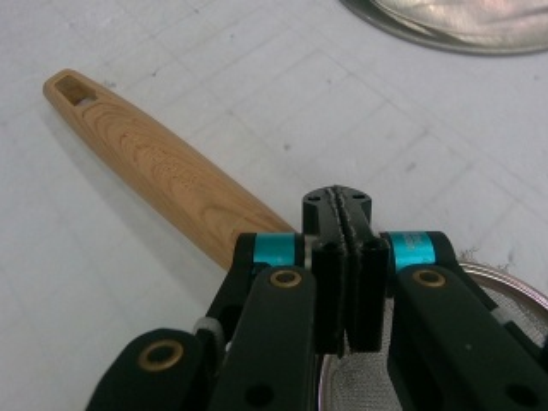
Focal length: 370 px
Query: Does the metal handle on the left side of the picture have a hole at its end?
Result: Yes, but the handle is wooden.
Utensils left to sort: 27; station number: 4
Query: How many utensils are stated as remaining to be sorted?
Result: There are 27 utensils left to sort.
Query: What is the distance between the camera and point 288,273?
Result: That's 7.0 centimetres.
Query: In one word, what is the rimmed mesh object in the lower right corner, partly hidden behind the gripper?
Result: Strainer
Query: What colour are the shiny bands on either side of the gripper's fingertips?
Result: Turquoise blue
